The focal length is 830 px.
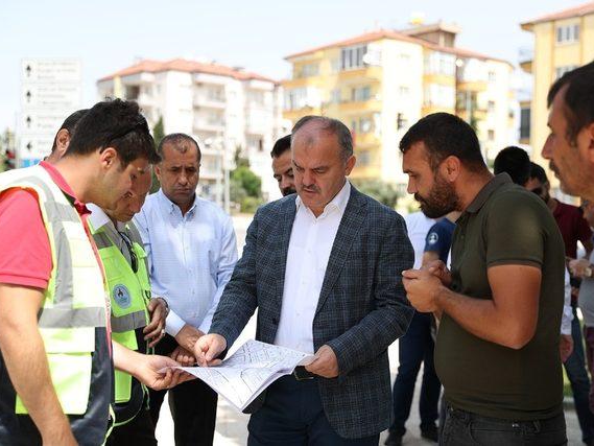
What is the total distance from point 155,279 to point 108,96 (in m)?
1.68

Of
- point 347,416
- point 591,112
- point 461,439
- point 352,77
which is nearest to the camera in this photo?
point 591,112

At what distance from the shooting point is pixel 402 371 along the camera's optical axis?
22.4 feet

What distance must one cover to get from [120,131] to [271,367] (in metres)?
1.12

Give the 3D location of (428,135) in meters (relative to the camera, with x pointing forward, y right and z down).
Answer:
(3.28, 0.52, -0.35)

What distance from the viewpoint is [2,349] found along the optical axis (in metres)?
2.40

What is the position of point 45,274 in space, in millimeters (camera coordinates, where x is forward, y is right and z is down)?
(2438, -743, 151)

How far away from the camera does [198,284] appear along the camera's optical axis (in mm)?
5167

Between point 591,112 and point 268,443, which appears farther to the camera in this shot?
point 268,443

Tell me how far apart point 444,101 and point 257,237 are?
67907mm

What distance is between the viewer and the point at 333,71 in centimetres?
6976

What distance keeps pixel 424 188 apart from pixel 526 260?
590mm

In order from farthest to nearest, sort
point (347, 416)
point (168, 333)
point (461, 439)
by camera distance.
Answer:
point (168, 333) → point (347, 416) → point (461, 439)

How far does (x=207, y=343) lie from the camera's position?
11.9 feet

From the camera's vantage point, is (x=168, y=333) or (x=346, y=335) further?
(x=168, y=333)

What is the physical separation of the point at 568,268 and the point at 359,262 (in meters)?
2.96

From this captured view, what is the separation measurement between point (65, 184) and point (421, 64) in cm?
6788

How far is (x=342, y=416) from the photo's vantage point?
11.9 ft

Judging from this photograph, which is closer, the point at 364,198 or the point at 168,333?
the point at 364,198

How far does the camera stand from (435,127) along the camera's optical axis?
3.29 m

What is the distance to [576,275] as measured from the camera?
5.93 metres

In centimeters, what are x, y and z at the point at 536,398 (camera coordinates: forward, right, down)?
(299, 87, 63)

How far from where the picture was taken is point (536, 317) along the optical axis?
287 cm
